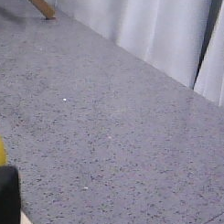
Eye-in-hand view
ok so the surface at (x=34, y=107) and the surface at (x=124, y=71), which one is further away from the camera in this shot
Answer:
the surface at (x=124, y=71)
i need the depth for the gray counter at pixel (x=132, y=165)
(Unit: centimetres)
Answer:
around 48.0 cm
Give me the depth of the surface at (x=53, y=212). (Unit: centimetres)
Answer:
around 40.5 cm
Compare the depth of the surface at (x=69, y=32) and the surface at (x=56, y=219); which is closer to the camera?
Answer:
the surface at (x=56, y=219)
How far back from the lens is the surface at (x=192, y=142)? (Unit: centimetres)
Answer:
around 53.9 cm
